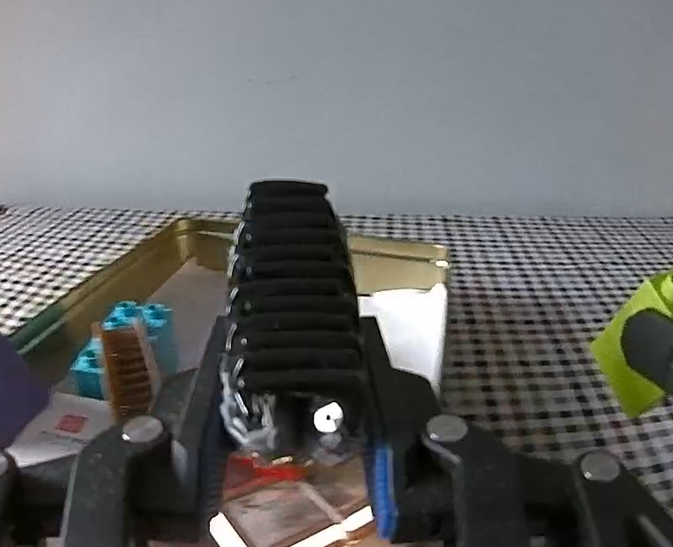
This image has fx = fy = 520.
Input: Can you tell how far the gold tin seen at (394, 247) is from the camera, in centimeters?
Output: About 31.5 cm.
Input: what depth is the spot at (154, 48) at
In centimeters, please.
Output: About 44.0 cm.
Input: what depth is the spot at (51, 474) at
In centimeters, please.
Output: About 7.1 cm.
Input: Of the framed card seen at (289, 531) and the teal brick seen at (143, 322), which sits deeper in the scene?
Output: The teal brick.
Input: How far off is the brown comb seen at (130, 368) from whoever took this picture, in centimeters?
Output: About 18.6 cm.
